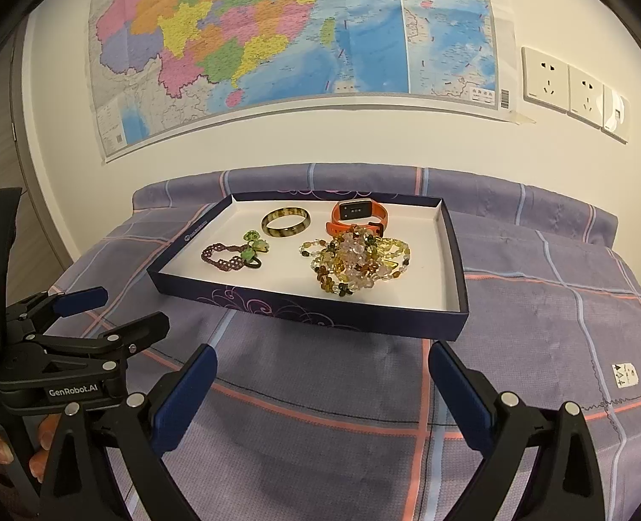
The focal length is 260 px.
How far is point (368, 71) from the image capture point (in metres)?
0.29

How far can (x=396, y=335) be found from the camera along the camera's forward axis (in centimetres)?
18.0

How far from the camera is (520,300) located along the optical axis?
0.18m

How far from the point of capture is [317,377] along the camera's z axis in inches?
6.35

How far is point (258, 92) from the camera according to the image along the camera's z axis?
34.9 centimetres

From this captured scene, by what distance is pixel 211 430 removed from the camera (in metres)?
0.13

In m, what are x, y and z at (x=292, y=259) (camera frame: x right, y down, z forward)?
(-0.029, -0.001, 0.267)

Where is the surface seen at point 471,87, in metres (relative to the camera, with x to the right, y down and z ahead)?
(0.209, -0.245, 0.258)

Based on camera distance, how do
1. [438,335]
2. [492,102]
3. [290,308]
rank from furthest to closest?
[492,102], [290,308], [438,335]

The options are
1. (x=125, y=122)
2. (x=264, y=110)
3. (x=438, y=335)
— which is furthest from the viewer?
(x=125, y=122)

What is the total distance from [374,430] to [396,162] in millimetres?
353

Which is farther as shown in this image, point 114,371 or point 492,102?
point 492,102

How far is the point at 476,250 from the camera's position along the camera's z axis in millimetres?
248

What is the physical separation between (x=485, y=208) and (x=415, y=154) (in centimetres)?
13.3

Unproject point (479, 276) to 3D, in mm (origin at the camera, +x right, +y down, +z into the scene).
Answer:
(153, 14, 216)

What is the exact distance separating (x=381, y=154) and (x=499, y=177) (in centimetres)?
19.1

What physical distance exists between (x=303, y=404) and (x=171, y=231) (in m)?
0.34

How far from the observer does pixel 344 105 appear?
33.5cm

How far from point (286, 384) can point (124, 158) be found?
69.9 centimetres

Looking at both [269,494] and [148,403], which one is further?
[269,494]

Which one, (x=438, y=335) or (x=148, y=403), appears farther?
(x=438, y=335)

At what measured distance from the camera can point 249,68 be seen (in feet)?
1.06

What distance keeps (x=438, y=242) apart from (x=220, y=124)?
40.6 centimetres
